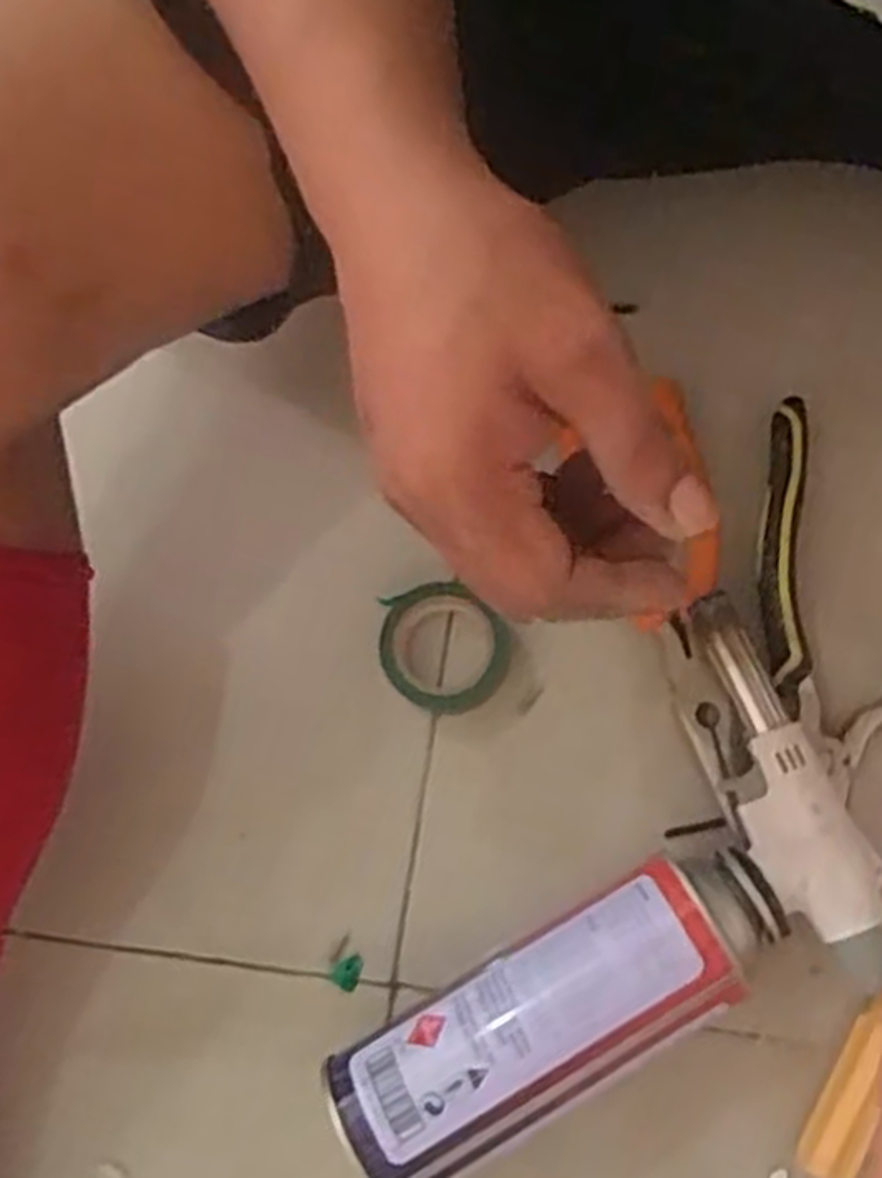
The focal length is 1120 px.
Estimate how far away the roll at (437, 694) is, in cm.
49.4
